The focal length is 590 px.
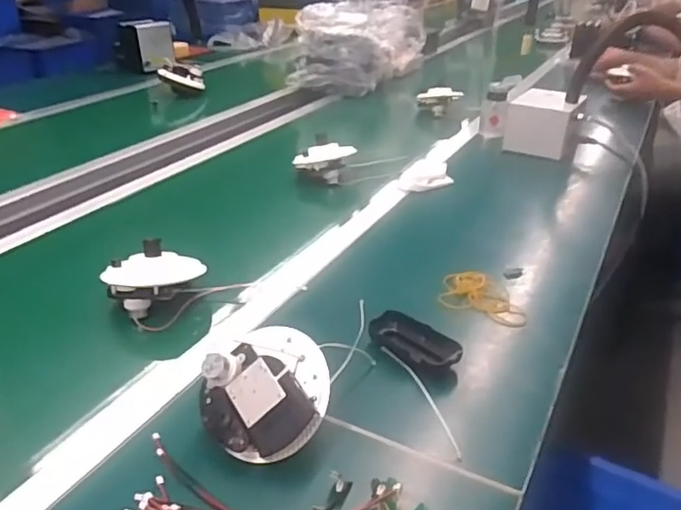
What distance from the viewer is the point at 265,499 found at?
0.50 m

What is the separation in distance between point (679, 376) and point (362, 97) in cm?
122.1

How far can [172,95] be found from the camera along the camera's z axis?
1.62 metres

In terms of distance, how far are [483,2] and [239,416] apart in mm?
2561

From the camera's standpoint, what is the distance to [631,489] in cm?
74.5

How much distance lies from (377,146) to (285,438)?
1349 mm

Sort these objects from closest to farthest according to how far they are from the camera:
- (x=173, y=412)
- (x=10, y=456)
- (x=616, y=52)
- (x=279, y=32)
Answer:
(x=173, y=412)
(x=10, y=456)
(x=616, y=52)
(x=279, y=32)

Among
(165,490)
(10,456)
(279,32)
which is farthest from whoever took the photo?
(279,32)

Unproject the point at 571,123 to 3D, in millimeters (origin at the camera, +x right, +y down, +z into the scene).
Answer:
(465, -264, 1197)

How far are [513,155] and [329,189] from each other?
410 mm

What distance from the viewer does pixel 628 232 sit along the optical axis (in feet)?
4.04

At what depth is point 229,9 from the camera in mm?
2667

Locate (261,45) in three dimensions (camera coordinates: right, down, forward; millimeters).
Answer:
(-297, -789, 2259)

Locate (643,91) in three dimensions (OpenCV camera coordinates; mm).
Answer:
(802, -432, 1573)

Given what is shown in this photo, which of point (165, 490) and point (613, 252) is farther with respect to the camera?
point (613, 252)

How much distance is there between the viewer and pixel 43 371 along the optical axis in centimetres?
107.1

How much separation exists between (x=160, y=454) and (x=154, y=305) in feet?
0.83

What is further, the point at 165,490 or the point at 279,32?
the point at 279,32

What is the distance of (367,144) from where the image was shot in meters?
1.77

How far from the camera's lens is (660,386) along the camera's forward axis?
1.66 meters

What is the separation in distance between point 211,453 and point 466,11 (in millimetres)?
2628

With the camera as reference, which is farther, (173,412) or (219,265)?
(219,265)

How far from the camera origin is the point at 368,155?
177.7cm
